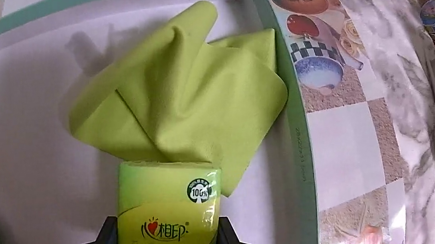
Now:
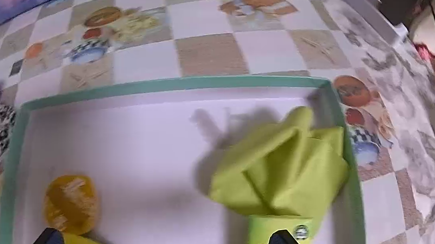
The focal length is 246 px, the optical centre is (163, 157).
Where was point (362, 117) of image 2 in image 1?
[315, 27]
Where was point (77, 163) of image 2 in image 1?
out of view
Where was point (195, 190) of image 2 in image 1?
[64, 131]
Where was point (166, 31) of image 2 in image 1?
out of view
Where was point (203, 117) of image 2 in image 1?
[81, 40]
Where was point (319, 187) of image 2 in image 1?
[239, 117]
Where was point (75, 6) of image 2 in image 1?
out of view
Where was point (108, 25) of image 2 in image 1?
out of view
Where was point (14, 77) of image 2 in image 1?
out of view
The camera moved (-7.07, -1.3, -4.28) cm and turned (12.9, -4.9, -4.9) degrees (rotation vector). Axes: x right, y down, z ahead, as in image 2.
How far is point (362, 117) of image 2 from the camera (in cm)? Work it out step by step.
In image 1: (315, 27)
Lens distortion: too large to triangulate
Depth by eye ≈ 18.4 cm
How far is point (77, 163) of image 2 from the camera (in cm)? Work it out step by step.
In image 1: out of view, so can't triangulate
Depth by eye ≈ 20.9 cm
